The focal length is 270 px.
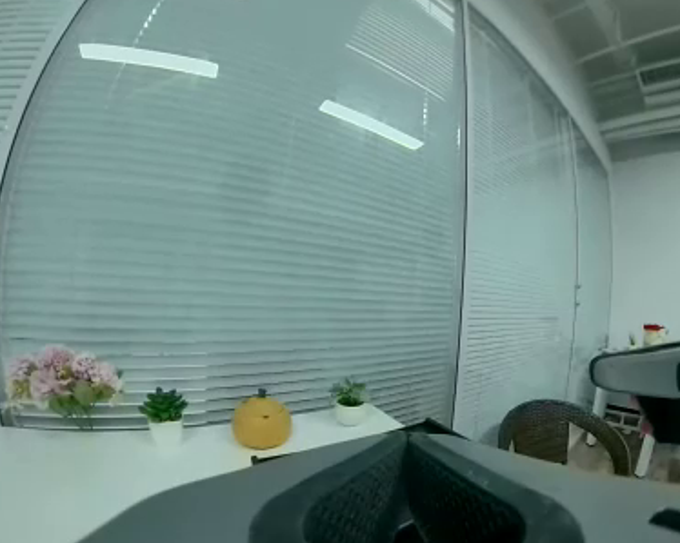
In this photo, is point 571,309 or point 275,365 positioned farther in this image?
point 571,309

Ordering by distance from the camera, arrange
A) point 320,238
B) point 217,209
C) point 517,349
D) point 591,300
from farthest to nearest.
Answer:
point 591,300
point 517,349
point 320,238
point 217,209

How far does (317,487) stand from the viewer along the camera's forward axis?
6.1cm

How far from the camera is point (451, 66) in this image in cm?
80.2

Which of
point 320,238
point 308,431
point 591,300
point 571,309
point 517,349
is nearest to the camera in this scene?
point 308,431

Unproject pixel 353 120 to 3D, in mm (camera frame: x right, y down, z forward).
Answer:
(22, -360, 625)

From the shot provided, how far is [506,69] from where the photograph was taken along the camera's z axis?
983mm

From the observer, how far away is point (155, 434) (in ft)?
1.16

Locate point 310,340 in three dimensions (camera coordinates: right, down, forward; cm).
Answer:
(-6.3, 13.9, 55.2)

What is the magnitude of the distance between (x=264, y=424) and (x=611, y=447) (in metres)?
1.18

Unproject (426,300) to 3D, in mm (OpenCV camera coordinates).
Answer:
(224, 74, 688)

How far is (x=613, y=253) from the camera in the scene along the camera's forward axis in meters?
1.65

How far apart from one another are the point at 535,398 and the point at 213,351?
4.156ft

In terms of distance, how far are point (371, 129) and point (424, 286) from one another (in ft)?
1.36

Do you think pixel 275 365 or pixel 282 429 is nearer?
pixel 282 429

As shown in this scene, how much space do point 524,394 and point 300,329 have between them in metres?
0.99

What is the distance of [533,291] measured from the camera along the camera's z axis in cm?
94.5

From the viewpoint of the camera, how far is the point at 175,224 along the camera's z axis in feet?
1.53

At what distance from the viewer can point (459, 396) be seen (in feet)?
2.36

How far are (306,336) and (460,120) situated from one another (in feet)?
2.68

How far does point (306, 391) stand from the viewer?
538 millimetres

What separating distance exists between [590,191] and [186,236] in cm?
223.9

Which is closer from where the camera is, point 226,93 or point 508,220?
point 226,93
